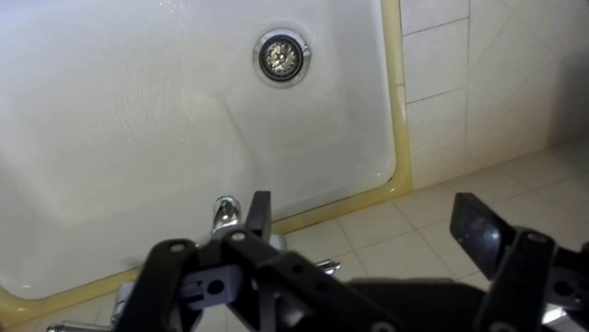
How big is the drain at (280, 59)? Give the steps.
Physical span ≈ 11.0 cm
Edge pixels: (268, 84), (294, 32)
Span in the image = √((294 - 268)² + (84 - 32)²) = 58 px
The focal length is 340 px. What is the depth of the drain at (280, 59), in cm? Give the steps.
Distance from the camera = focal length · physical span / span in the image = 340 · 11.0 / 58 = 64.5 cm
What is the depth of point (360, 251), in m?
0.552
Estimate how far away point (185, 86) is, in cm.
63.8
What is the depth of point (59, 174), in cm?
65.4
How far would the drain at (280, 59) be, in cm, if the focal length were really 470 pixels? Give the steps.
Distance from the camera = focal length · physical span / span in the image = 470 · 11.0 / 58 = 89.1 cm
